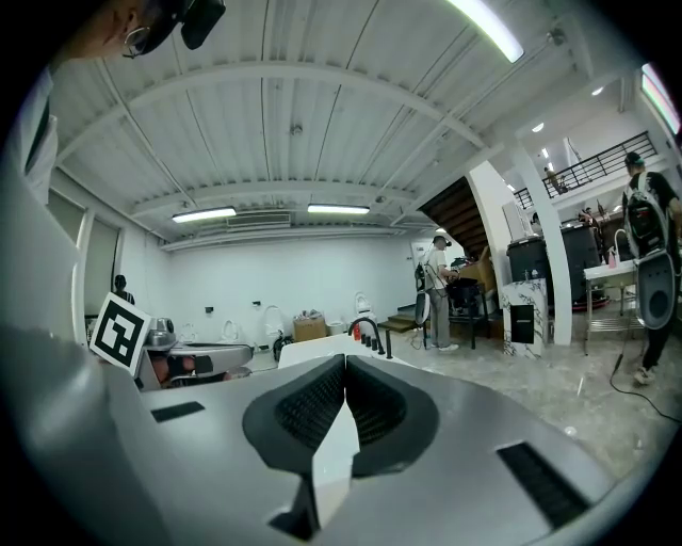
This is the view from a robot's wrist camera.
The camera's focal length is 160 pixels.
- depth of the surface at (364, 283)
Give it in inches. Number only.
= 212.0
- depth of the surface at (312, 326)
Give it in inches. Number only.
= 151.1
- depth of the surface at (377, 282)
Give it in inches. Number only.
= 218.0
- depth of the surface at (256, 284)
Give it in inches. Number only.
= 173.7
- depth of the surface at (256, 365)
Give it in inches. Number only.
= 126.1
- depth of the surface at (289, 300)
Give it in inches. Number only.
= 181.2
